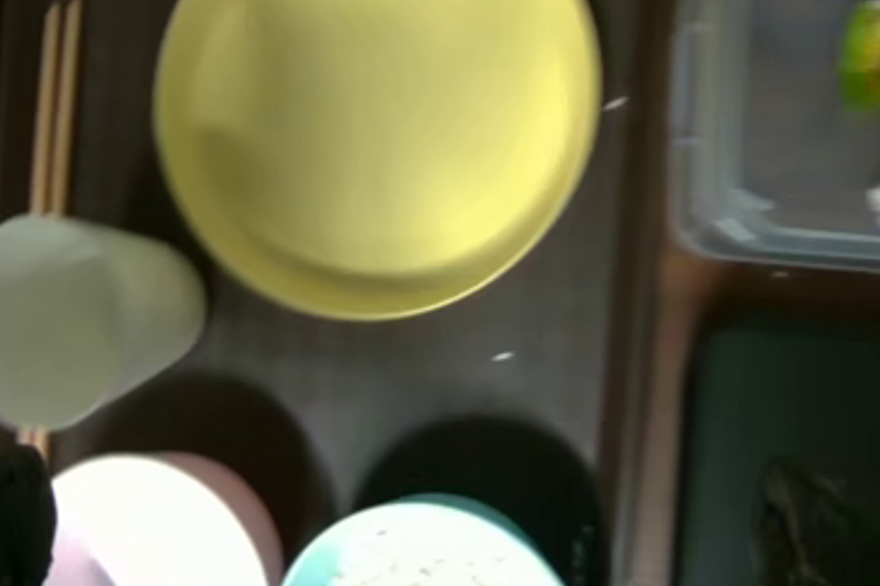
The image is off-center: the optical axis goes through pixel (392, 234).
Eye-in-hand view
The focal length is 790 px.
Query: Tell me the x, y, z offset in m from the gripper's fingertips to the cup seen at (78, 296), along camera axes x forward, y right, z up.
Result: (0.186, -0.112, 0.012)
